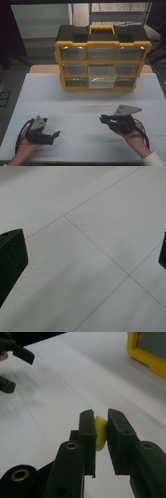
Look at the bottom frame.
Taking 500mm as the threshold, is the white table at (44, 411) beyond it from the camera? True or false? False.
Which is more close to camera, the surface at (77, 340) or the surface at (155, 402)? The surface at (155, 402).
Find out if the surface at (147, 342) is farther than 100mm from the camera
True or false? True.
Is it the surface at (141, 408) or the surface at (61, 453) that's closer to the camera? The surface at (61, 453).
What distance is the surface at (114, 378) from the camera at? Roughly 313mm.
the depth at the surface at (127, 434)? Roughly 74mm.
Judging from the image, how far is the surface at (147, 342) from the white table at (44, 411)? Roughly 256mm.
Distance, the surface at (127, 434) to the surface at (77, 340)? Roughly 439mm.
